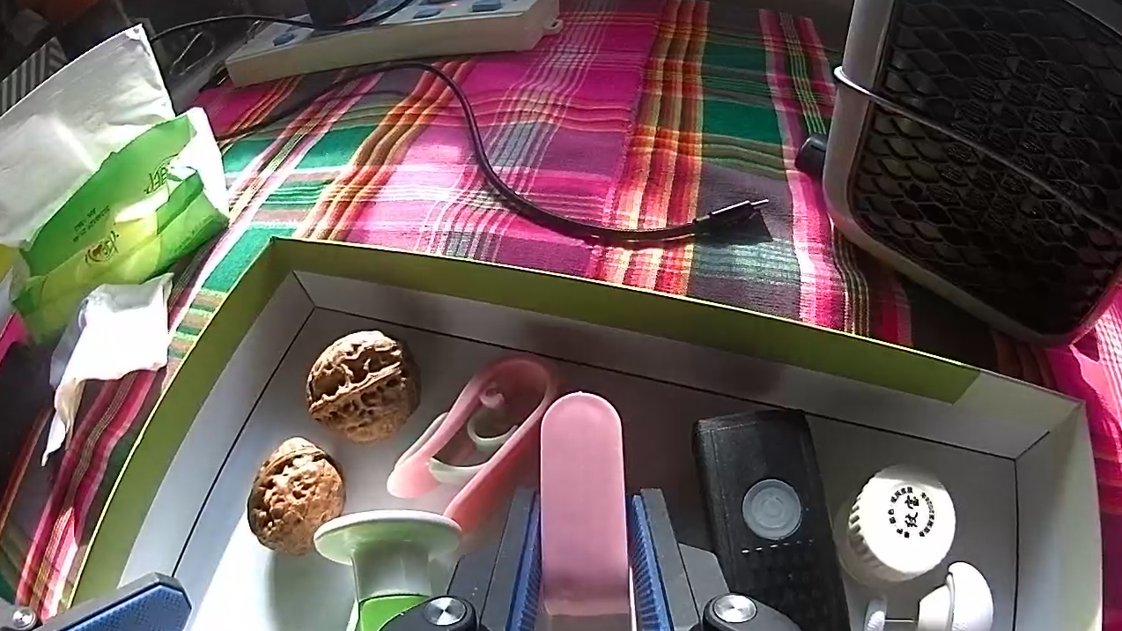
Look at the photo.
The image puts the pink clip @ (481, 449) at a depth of 12.6 cm.
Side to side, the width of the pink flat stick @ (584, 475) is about 1.7 cm.
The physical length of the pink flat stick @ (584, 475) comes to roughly 4.8 cm.
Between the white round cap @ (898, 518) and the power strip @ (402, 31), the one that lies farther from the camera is the power strip.
